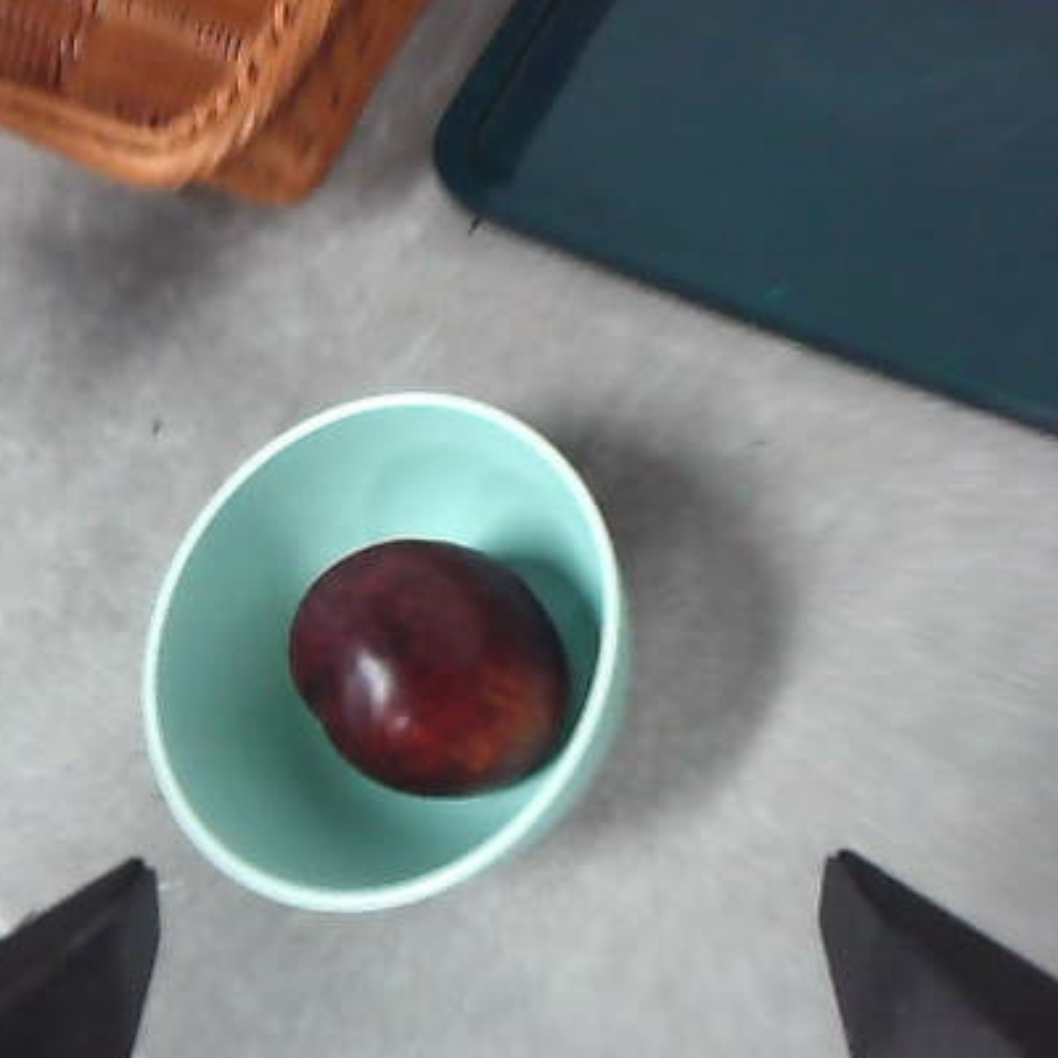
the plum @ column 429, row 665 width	6 cm
